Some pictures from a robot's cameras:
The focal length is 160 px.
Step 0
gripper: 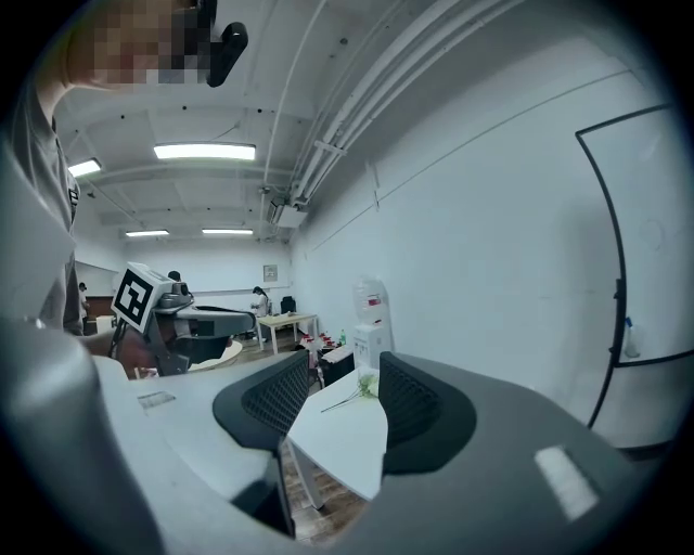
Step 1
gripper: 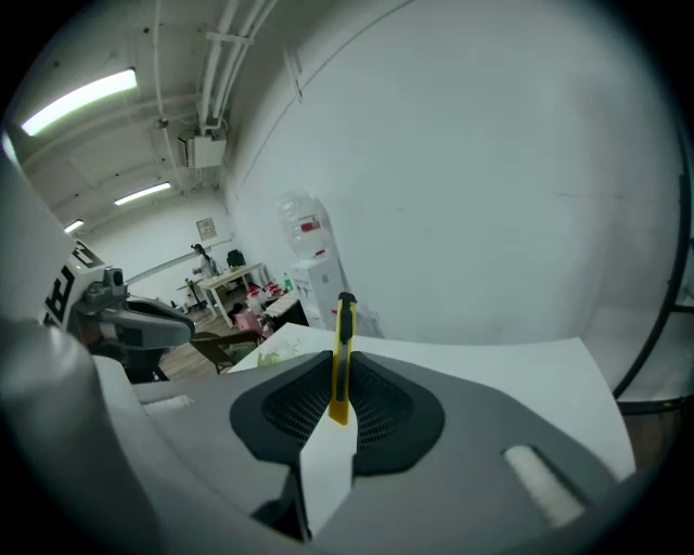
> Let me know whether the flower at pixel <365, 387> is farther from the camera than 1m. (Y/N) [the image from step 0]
N.
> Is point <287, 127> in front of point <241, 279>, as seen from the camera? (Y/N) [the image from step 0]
Y.
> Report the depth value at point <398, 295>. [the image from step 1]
1.0m.
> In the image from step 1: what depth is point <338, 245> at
1.2m.
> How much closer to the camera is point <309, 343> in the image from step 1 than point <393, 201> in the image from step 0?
1.0m.
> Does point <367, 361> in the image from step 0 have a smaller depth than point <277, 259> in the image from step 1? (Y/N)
Y.
